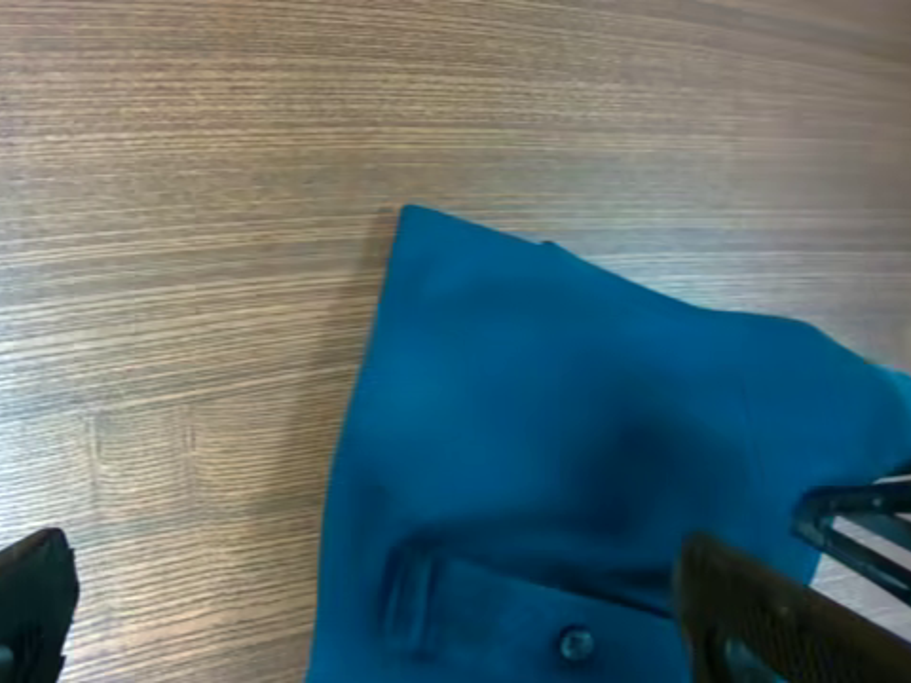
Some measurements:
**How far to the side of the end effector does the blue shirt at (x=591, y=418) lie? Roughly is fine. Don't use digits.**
right by ten centimetres

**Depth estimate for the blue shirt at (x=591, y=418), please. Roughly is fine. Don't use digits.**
twenty-nine centimetres

